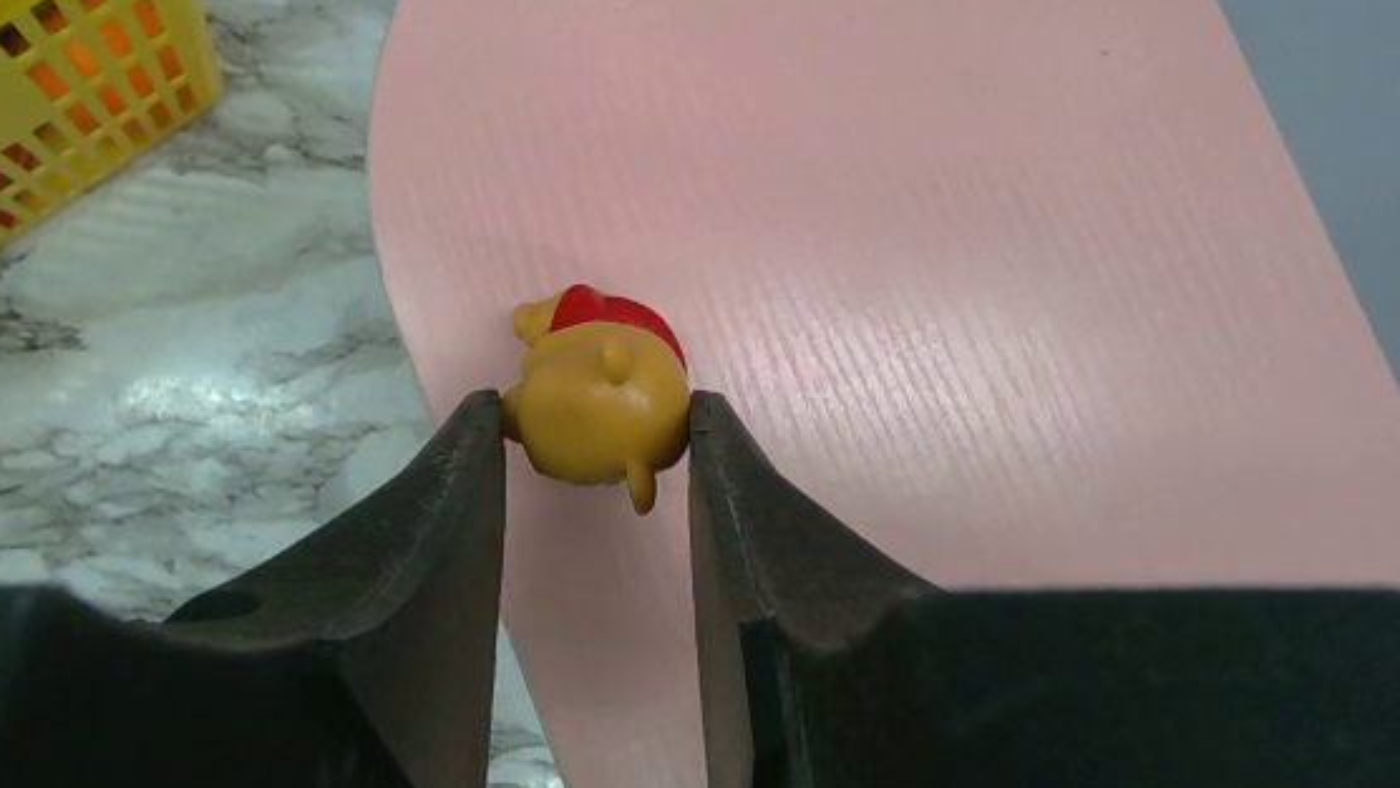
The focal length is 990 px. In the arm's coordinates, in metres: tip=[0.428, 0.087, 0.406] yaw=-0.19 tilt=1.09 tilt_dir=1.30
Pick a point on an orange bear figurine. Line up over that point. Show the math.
Orange bear figurine: at (598, 409)
Going straight down, the gripper lands at: (601, 412)
Error right in the picture ≈ -0.003 m
Error up in the picture ≈ -0.002 m
Picture right, in the arm's axes = (cos(yaw), sin(yaw)) = (cos(-0.19), sin(-0.19)) = (0.982, -0.189)
Picture up, in the arm's axes = (-sin(yaw), cos(yaw)) = (0.189, 0.982)
Move = error right × picture right + error up × picture up = -0.003 × (0.982, -0.189) + (-0.002) × (0.189, 0.982) = (-0.003, -0.001) m
Goal = tip + move = (0.428, 0.087) + (-0.003, -0.001) = (0.425, 0.086) m
Length of the move = √((-0.003)² + (-0.001)²) = 0.003 m
Lined up already (within 0.02 m)? 0.003 < 0.02, so yes
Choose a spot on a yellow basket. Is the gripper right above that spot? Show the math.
Yellow basket: at (44, 56)
Going straight down, the gripper lands at: (601, 412)
Error right in the picture ≈ -0.181 m
Error up in the picture ≈ 0.149 m
Picture right, in the arm's axes = (cos(yaw), sin(yaw)) = (cos(-0.19), sin(-0.19)) = (0.982, -0.189)
Picture up, in the arm's axes = (-sin(yaw), cos(yaw)) = (0.189, 0.982)
Move = error right × picture right + error up × picture up = -0.181 × (0.982, -0.189) + 0.149 × (0.189, 0.982) = (-0.150, 0.181) m
Goal = tip + move = (0.428, 0.087) + (-0.150, 0.181) = (0.278, 0.268) m
Length of the move = √((-0.150)² + 0.181²) = 0.235 m
Lined up (within 0.02 m)? 0.235 ≥ 0.02, so no
